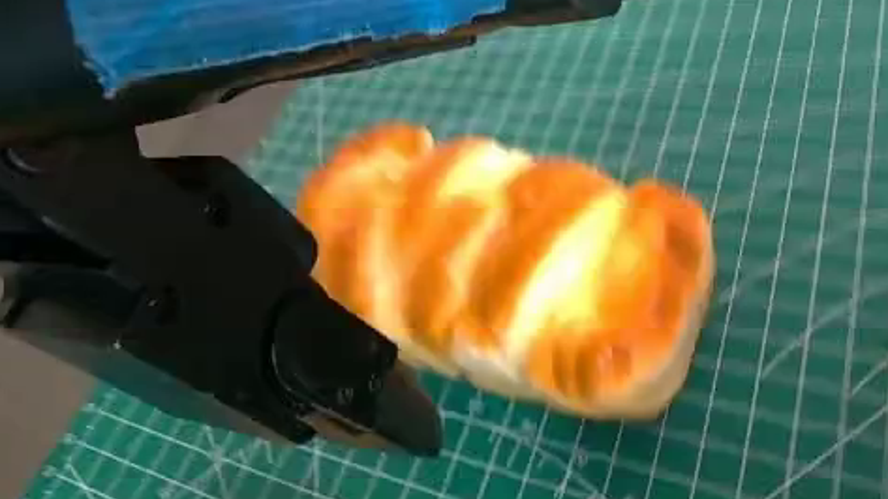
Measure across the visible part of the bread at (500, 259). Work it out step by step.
True span ≈ 5.8 cm
Edge pixels: (470, 379), (527, 153)
Span in the image = √((527 − 470)² + (379 − 153)²) = 233 px
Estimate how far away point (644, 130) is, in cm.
23.5
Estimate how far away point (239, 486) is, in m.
0.197
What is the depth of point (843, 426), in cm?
16.4
